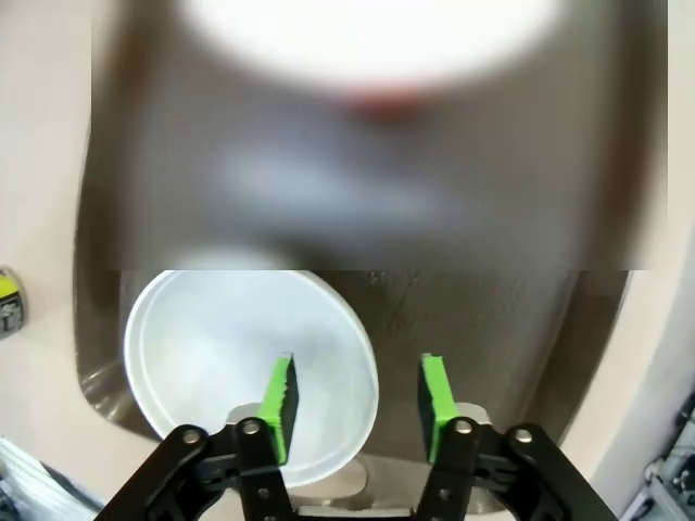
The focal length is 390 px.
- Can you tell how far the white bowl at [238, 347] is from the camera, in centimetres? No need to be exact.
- 18 cm
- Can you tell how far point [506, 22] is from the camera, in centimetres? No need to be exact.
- 17 cm
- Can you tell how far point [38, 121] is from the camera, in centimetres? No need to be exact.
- 19 cm
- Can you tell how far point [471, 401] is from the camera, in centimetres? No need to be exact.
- 21 cm
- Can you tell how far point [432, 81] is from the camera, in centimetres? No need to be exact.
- 18 cm
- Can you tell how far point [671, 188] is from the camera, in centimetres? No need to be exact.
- 18 cm
